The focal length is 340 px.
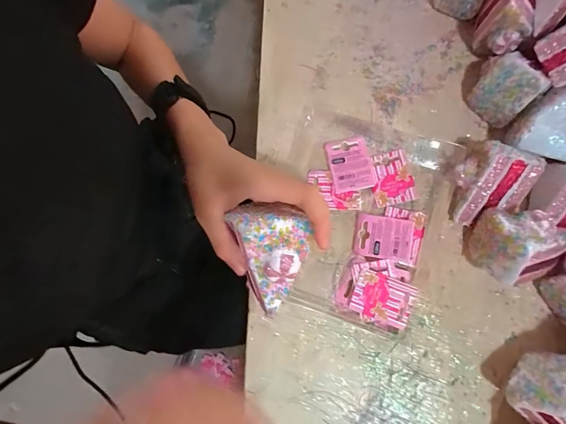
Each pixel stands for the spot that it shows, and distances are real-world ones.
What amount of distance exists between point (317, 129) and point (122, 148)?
0.728 feet

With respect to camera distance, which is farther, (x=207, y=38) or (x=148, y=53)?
(x=207, y=38)

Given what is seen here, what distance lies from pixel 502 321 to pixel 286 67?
0.37 meters

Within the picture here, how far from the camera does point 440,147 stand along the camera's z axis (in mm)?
385

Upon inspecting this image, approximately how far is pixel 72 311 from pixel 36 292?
37 mm

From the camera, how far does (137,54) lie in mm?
390

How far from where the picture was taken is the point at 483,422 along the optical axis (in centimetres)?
33.8

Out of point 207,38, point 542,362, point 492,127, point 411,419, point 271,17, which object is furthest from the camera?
point 207,38

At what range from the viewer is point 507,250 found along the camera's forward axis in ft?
1.02

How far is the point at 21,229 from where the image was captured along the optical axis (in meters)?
0.35

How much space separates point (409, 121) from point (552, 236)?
18.2 centimetres

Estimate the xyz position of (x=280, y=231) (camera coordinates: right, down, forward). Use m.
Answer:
(-0.002, 0.015, 0.256)

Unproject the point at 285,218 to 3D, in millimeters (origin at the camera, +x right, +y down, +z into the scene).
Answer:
(2, 5, 258)

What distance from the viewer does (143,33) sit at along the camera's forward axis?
0.38 metres

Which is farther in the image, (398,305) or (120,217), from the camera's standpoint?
(120,217)

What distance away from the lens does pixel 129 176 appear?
38.9cm

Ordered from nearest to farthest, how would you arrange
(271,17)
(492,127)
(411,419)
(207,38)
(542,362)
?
(542,362), (411,419), (492,127), (271,17), (207,38)

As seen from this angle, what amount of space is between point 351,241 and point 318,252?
0.127ft

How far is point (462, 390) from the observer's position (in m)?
0.34

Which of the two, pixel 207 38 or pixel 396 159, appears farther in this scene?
pixel 207 38

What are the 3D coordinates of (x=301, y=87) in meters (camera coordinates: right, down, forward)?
(0.023, -0.152, 0.418)

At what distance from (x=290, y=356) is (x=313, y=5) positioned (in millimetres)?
425

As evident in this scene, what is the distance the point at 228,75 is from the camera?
116.2cm
